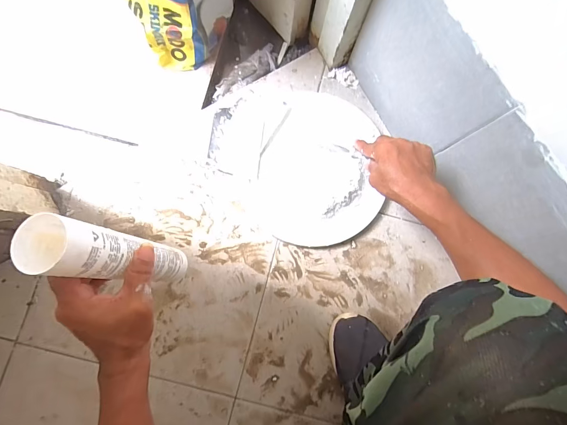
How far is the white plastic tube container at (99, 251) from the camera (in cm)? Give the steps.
Edge pixels: (9, 246), (187, 258)
Physical size ≈ 19.3 cm
Size in pixels = √((187 - 9)² + (258 - 246)²) = 178 px
Focal length ≈ 310 px
Depth = focal length · physical size / size in pixels = 310 · 19.3 / 178 = 33.6 cm
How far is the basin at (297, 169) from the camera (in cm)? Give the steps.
Edge pixels: (211, 139), (375, 139)
Physical size ≈ 31.8 cm
Size in pixels = 375 - 211 = 164 px
Depth = focal length · physical size / size in pixels = 310 · 31.8 / 164 = 60.1 cm
